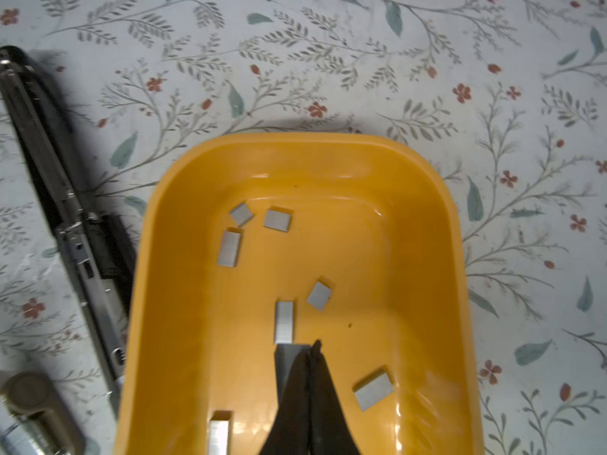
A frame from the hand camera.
Operator: Which direction, left or right, aligns the end effector with the yellow tray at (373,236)?
Robot: Right.
Operator: From where this photo was taken, how far away is the yellow tray in centimeters?
Robot: Roughly 19.4 centimetres.
